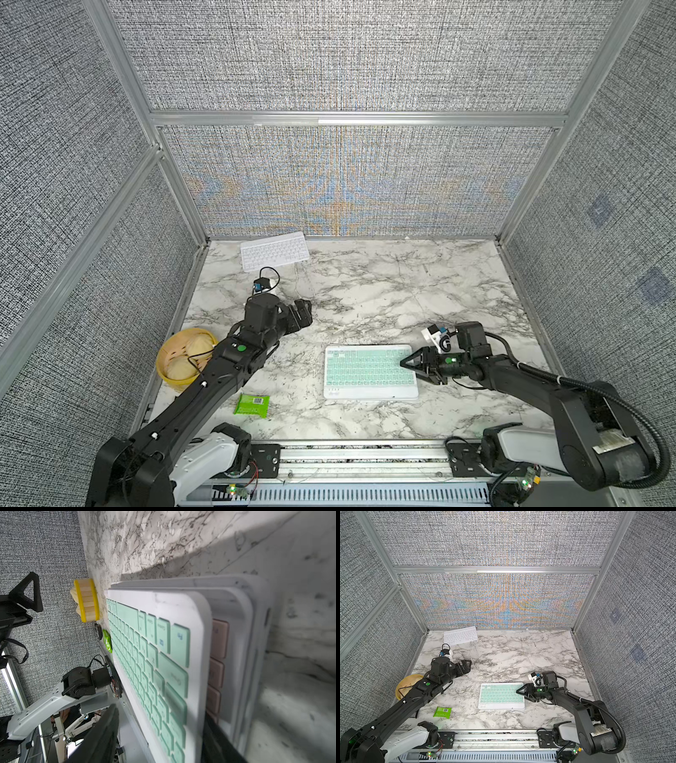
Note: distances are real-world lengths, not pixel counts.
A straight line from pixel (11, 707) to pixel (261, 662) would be 99.8 centimeters long.
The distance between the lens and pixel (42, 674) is 65.7 centimeters.
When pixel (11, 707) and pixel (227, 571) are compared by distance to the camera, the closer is pixel (227, 571).
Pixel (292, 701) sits 8.0 centimeters from the camera.
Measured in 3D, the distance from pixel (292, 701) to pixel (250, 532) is 8.5 centimeters.
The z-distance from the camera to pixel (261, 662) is 8.5 centimeters.
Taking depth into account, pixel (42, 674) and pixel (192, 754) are 88.0 centimeters apart.
